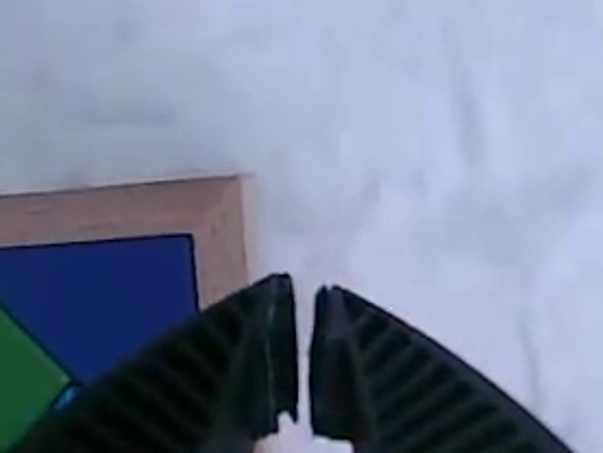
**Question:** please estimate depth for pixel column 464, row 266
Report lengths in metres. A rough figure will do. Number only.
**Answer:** 0.18

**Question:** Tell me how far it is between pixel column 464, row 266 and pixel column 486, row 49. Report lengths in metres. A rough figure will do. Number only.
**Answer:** 0.04

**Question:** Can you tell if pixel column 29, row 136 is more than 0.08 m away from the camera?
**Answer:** yes

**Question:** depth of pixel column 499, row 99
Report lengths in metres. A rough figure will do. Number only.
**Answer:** 0.18

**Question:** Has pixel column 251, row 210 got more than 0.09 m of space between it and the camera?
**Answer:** yes

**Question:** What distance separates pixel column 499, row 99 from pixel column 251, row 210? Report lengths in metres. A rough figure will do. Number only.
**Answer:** 0.05

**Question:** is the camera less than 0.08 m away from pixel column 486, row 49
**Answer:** no

